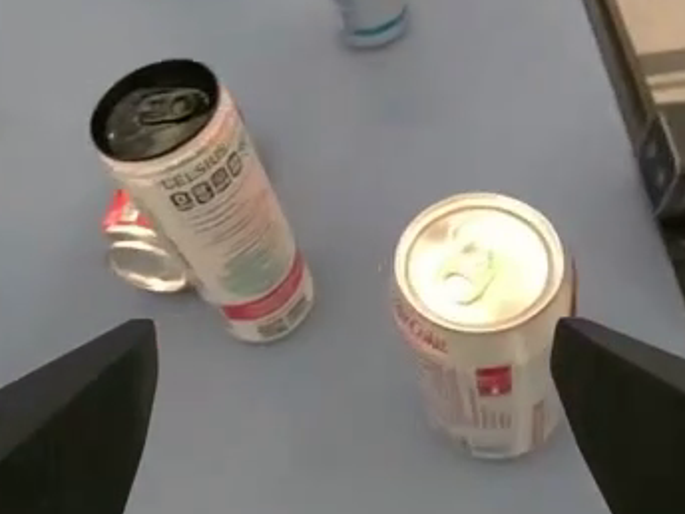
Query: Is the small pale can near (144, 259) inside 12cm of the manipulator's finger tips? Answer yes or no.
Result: No.
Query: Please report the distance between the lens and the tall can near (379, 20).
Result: Roughly 46.3cm.
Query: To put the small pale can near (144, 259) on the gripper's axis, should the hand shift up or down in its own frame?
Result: Down.
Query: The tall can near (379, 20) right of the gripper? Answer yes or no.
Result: Yes.
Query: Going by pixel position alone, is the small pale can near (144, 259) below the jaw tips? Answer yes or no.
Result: No.
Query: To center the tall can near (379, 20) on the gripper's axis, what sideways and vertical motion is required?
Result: 4.9cm right, 4.2cm up.
